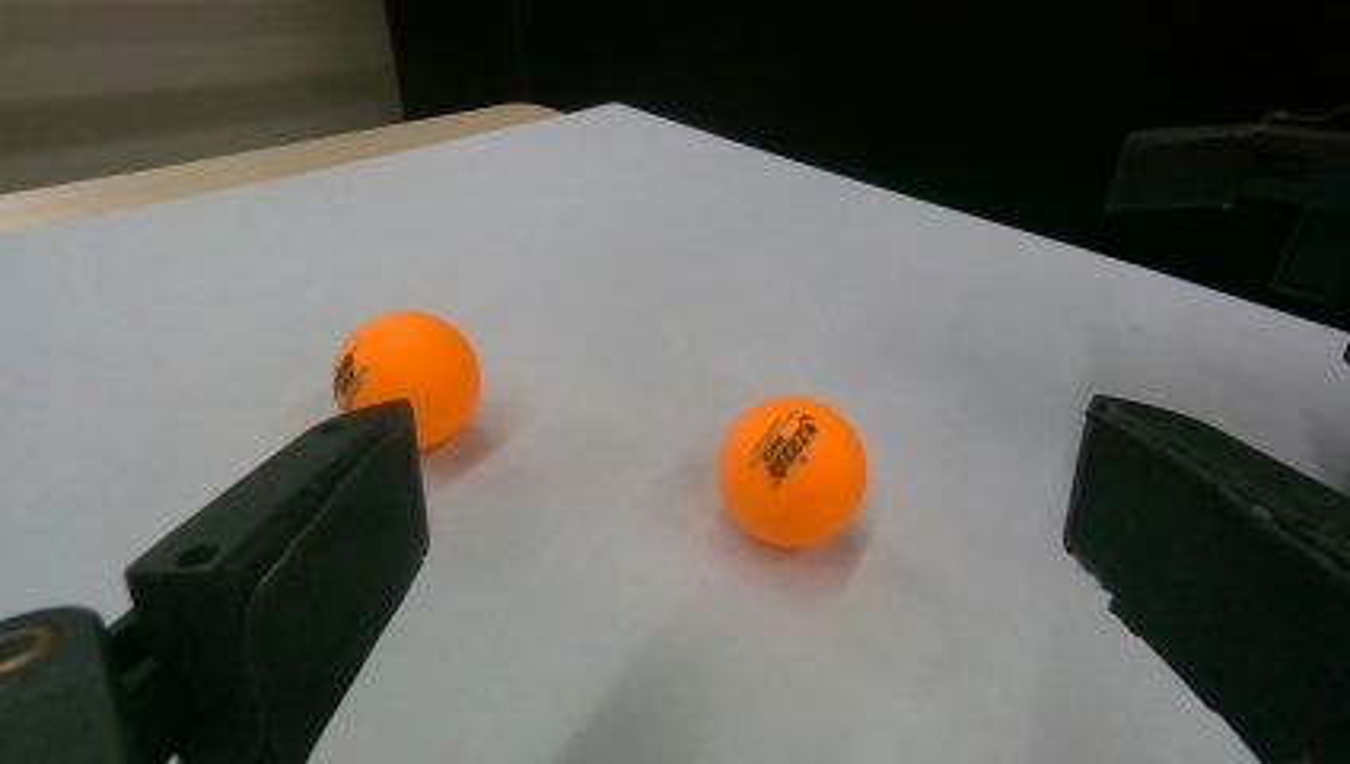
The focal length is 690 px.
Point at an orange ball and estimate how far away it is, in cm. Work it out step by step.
Location: (405, 358)
Opposite edges: (344, 340), (472, 404)
Size in the image = √((472 - 344)² + (404 - 340)²) = 143 px
Real size ≈ 3.8 cm
Depth = focal length · real size / size in the image = 690 · 3.8 / 143 = 18.3 cm
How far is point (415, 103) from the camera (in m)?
1.23
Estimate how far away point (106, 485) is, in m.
0.18
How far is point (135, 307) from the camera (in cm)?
24.6
